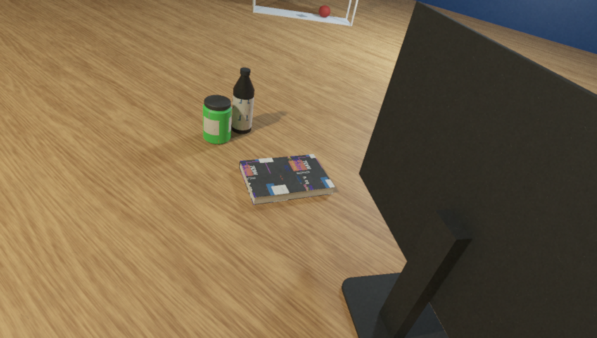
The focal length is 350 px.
Input: Which is nearer to the camera, would you say: the point at (203,305) or the jar at (217,119)?
Output: The point at (203,305).
Input: What is the distance between the camera and the bottle at (243,103)?
Output: 102.6 centimetres.
Input: What's the depth to the book at (284,178)?
Output: 91.0 centimetres.
Input: Check if the point at (570,109) is closer to camera than the point at (377,215). (Y/N)
Output: Y.
